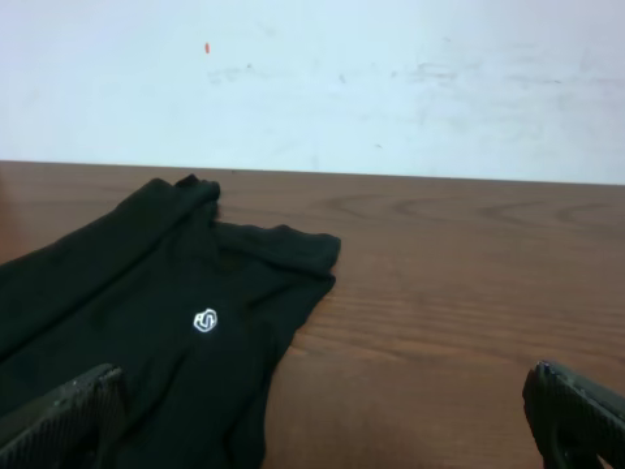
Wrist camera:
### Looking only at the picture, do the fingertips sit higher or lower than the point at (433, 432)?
higher

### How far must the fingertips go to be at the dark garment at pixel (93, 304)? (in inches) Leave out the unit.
13.0

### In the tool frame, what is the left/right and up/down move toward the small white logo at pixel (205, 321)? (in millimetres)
left by 89; down by 116

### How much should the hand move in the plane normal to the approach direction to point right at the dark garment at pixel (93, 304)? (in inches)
left by 7.9; down by 5.4

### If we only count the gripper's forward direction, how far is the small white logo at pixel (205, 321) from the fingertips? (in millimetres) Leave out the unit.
173

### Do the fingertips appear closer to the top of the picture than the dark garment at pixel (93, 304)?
no

